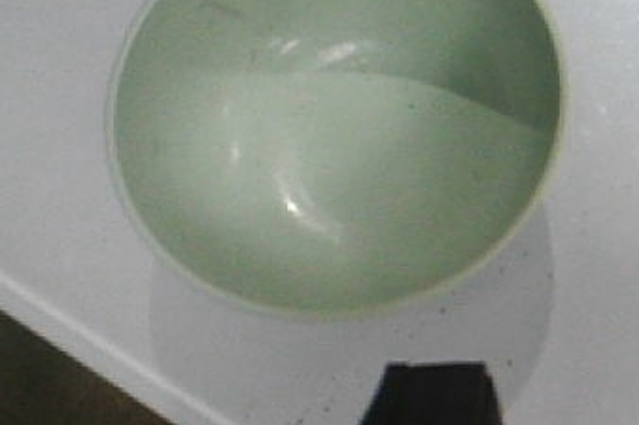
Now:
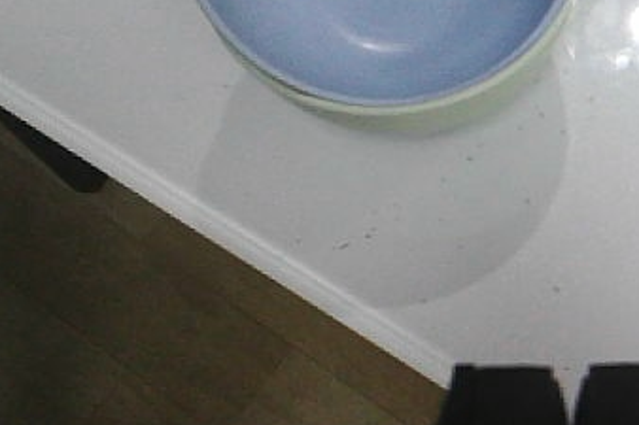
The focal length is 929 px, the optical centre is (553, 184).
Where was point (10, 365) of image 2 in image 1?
[2, 348]
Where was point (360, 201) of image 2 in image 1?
[317, 363]
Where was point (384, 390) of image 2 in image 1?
hidden
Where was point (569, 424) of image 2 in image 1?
on the gripper
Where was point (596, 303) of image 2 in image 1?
out of view
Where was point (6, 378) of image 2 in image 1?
out of view
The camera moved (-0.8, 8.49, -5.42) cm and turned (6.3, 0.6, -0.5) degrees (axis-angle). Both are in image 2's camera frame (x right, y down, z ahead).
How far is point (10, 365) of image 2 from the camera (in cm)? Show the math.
Same point in image 1: (2, 348)
Lens distortion: small
Without the rotation = (2, 348) rotated by (-6.3, -0.6, 0.5) degrees = (-28, 452)
Shift in y = 452 − 365 = 87 px
Pixels from centre = 452 − 184 = 268 px
Depth = (focal length × move down − pixels from centre × move ahead) ÷ shift = (929 × 8.49 − 268 × (-5.42)) ÷ 87 = (7887.21 − (-1452.56)) ÷ 87 = 9339.77 ÷ 87 = 107.4 cm
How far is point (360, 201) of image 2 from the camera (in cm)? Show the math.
Same point in image 1: (317, 363)
Lens distortion: small
Without the rotation = (317, 363) rotated by (-6.3, -0.6, 0.5) degrees = (298, 470)
Shift in y = 470 − 201 = 269 px
Pixels from centre = 470 − 184 = 286 px
Depth = (focal length × move down − pixels from centre × move ahead) ÷ shift = (929 × 8.49 − 286 × (-5.42)) ÷ 269 = (7887.21 − (-1550.12)) ÷ 269 = 9437.33 ÷ 269 = 35.1 cm
